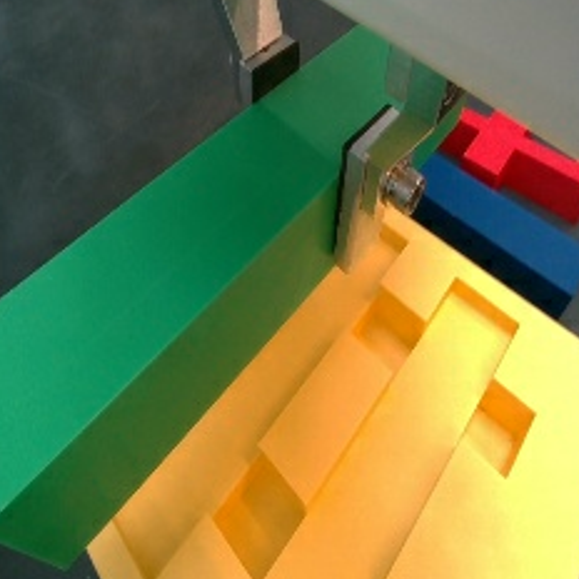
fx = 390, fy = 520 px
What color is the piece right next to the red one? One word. Blue
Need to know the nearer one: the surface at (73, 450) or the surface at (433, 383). Going with the surface at (73, 450).
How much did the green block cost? Can't tell from the photo.
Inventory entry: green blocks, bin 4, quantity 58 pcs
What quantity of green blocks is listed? The entry lists 58 pcs of green blocks.
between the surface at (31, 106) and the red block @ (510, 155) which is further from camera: Probably the red block @ (510, 155).
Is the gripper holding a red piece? No, a green one.
